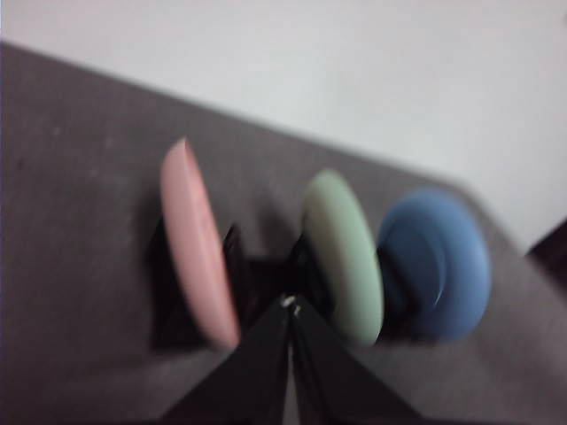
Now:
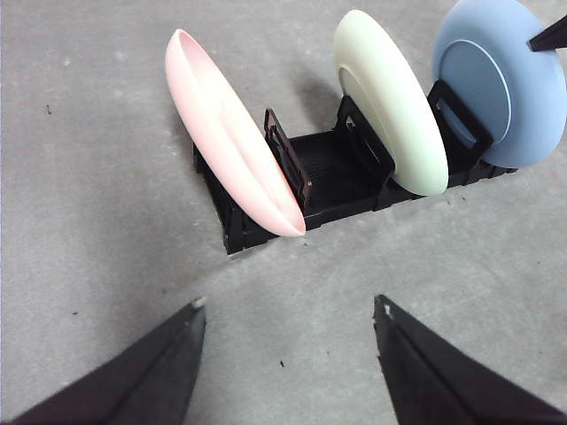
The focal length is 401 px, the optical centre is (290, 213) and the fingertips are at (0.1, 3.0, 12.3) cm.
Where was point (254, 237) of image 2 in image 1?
[185, 338]
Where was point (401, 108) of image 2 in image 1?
[354, 256]
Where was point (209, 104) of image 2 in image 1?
[193, 204]
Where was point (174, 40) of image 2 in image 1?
[180, 147]
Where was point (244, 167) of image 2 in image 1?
[207, 264]
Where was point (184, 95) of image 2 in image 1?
[174, 191]
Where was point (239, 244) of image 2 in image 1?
[168, 341]
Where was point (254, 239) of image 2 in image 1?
[185, 340]
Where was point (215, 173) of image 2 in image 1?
[178, 261]
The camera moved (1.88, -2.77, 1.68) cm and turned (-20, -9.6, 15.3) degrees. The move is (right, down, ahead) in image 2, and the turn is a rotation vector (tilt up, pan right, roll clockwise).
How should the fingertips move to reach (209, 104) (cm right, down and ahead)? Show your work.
In image 1: (193, 204)
Lens distortion: small
With the camera's turn undone = (193, 204) rotated by (20, 9.6, -15.3) degrees = (240, 79)
Disparity in x = 240 - 209 = 31 px
Pixels from centre = 240 - 290 = -50 px
Depth = (focal length · move right - pixels from centre · move ahead) / disparity = (401 · 1.88 - (-50) · 1.68) / 31 = (753.88 - (-84)) / 31 = 837.88 / 31 = 27.0 cm
Right of the camera = (x - centre x) · depth / focal length = (209 - 290) · 27.0 / 401 = -5.5 cm
Down from the camera = (y - centre y) · depth / focal length = (104 - 213) · 27.0 / 401 = -7.3 cm
From the fingertips = (right, down, depth) - fingertips = (-5.5, -7.3, 27.0) - (0.1, 3.0, 12.3) = (-5.6, -10.3, 14.7) cm
If I closed now, would that point be between the fingertips? no
